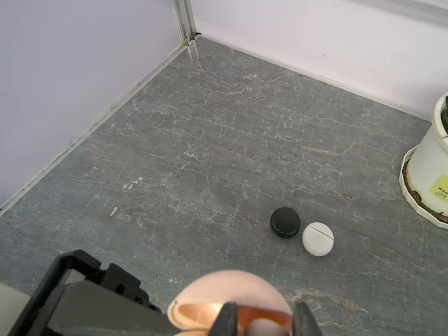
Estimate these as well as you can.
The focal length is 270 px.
* **the black round case at 285,222 depth from viewpoint (cm):** 44
* **width across the black round case at 285,222 (cm):** 5
